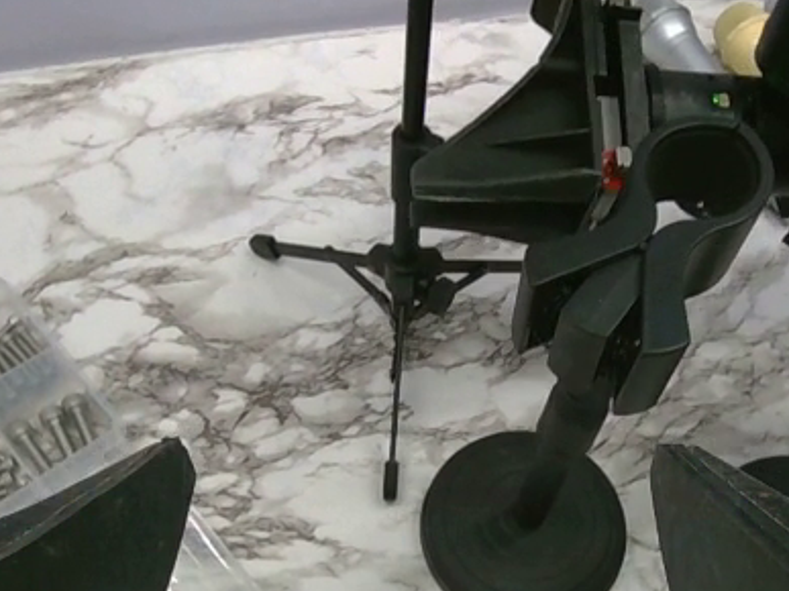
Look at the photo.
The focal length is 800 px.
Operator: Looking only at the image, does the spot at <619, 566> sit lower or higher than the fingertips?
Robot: lower
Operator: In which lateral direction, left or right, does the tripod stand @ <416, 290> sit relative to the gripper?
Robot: left
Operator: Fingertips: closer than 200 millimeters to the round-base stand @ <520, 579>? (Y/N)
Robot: N
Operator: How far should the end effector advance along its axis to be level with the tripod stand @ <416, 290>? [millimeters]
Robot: 238
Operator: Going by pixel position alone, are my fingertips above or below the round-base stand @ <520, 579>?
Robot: above
